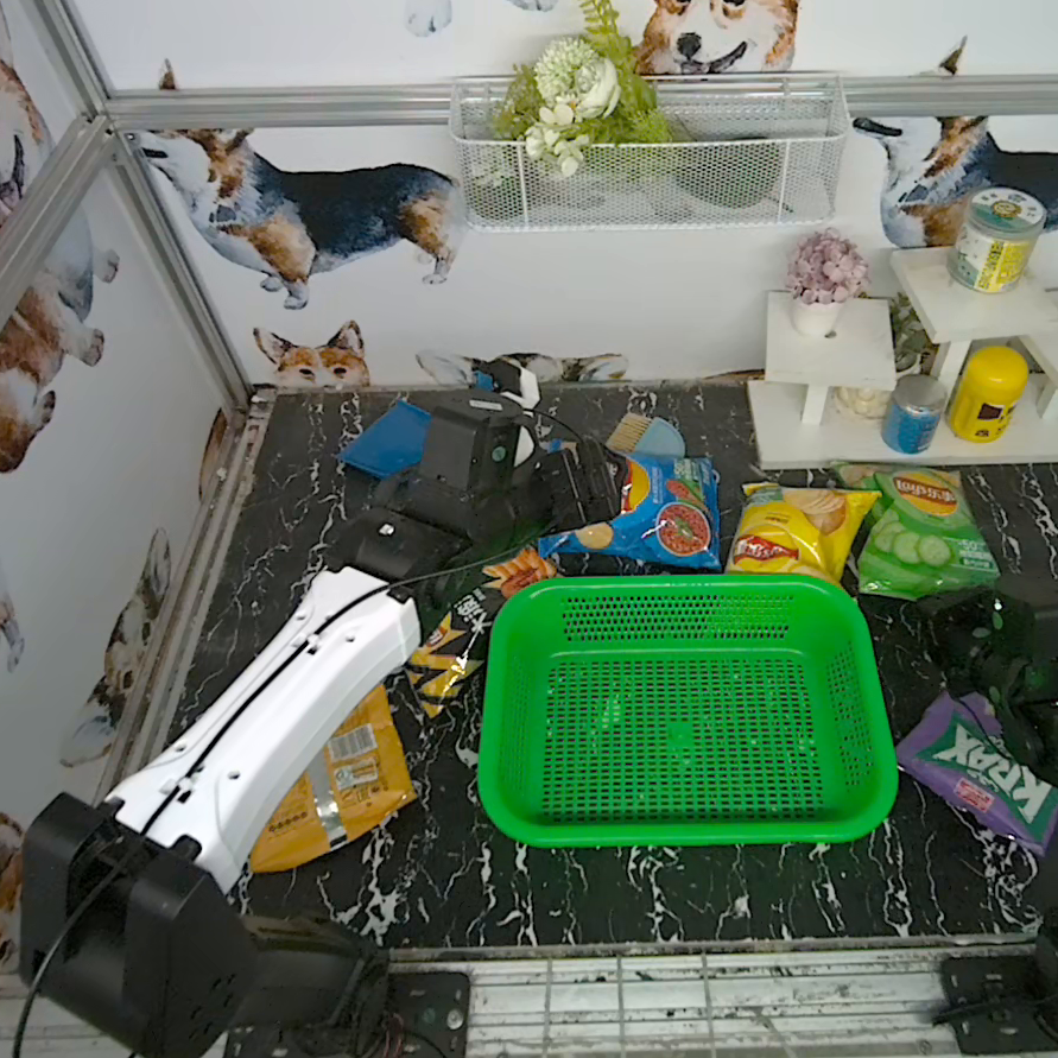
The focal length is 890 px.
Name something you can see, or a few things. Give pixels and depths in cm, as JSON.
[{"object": "yellow canister", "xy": [988, 390], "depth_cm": 108.5}, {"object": "pink flower in white pot", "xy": [824, 268], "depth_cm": 99.8}, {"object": "white tiered display shelf", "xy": [927, 371], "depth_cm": 114.5}, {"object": "green and white artificial plant", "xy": [584, 90], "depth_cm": 79.3}, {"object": "blue glitter can", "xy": [913, 413], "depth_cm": 109.7}]
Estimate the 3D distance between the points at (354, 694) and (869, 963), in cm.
56.0
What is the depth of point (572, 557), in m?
1.06
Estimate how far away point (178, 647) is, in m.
1.02
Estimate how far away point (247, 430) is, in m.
1.23
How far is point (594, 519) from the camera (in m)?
0.72
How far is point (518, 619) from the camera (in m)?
0.92
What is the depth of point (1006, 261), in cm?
98.2
